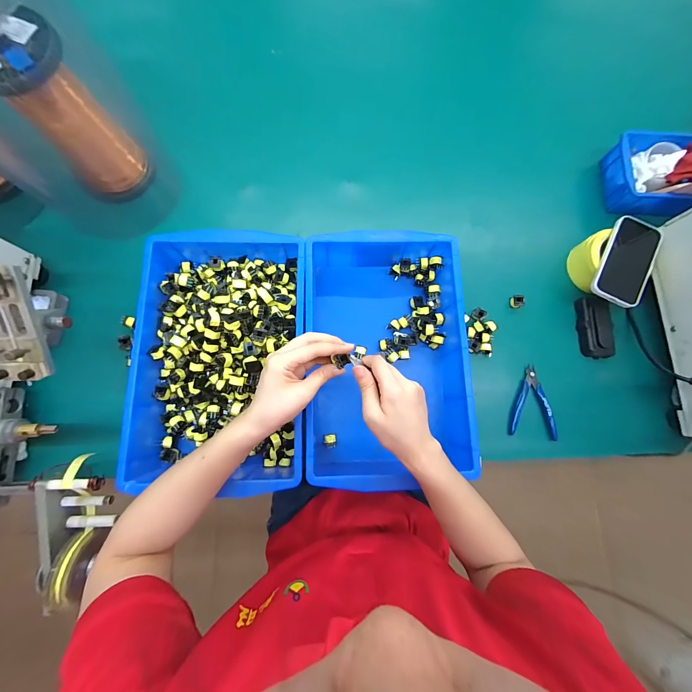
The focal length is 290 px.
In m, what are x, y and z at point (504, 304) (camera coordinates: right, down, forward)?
(0.284, -0.075, 0.526)

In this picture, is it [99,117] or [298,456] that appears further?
[99,117]

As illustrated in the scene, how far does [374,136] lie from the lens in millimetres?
693

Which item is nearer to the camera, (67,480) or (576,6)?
(67,480)

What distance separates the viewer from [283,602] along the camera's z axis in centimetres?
26.9

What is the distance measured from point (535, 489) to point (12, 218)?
2.228 metres

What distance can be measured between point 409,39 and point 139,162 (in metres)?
0.721

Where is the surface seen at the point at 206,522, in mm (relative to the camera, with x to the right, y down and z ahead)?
(-498, 632, 1052)

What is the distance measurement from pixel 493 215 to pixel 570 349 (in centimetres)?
29.6

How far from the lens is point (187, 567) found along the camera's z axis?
3.234 feet

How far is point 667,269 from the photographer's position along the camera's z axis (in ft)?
1.557

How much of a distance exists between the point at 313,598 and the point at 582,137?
3.231 feet

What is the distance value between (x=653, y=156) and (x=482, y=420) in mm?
562

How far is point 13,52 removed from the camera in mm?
359

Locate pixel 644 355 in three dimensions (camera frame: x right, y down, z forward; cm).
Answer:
(49.8, 1.5, 49.2)

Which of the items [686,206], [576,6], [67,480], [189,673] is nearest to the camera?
[189,673]

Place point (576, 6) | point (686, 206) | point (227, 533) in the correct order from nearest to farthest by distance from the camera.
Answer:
point (686, 206) → point (576, 6) → point (227, 533)

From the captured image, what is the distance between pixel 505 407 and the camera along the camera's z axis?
49.9cm

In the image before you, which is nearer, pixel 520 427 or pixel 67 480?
pixel 67 480

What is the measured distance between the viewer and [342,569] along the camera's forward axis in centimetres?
30.3

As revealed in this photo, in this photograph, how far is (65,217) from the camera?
21.39 inches

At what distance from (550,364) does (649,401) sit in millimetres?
175

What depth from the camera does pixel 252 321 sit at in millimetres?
408
